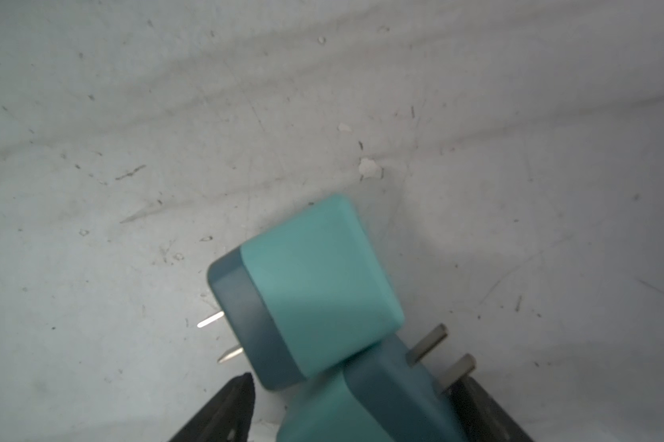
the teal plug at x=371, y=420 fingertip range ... 2 cm
